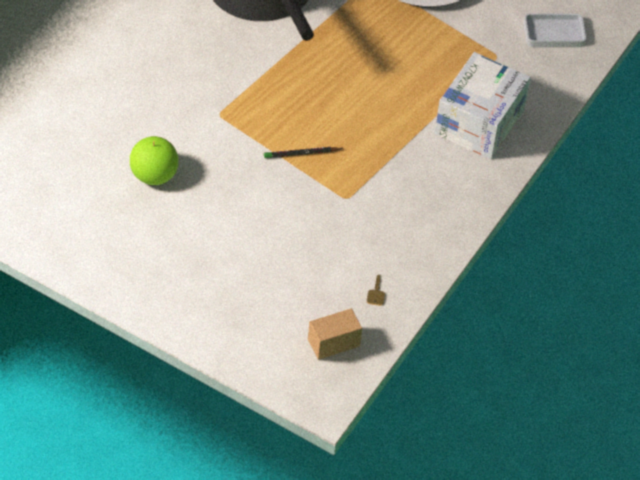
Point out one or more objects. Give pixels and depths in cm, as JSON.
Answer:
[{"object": "tray", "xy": [554, 30], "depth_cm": 381.0}, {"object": "box", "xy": [334, 333], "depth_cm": 332.0}]

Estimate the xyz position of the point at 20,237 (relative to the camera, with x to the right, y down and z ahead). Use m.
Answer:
(-0.484, -0.004, 3.462)

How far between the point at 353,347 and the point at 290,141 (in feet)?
1.424

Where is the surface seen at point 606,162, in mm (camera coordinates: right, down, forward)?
(612, -166, 4574)

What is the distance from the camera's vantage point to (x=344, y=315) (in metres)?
3.342

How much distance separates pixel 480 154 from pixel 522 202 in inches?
34.83

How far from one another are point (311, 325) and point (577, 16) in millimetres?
867

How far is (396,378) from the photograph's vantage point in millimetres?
4202

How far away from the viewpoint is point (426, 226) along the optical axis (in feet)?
11.566

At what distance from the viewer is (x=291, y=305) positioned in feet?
11.191

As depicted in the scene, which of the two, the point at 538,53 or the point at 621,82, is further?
the point at 621,82

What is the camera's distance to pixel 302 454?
13.393 feet

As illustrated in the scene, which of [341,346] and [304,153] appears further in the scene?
[304,153]

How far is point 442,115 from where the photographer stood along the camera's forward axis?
3.603 metres

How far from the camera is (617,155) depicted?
458.8 cm

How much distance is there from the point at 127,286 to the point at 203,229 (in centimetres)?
16.8

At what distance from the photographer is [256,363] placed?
3.339 metres

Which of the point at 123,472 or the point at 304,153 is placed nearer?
the point at 304,153
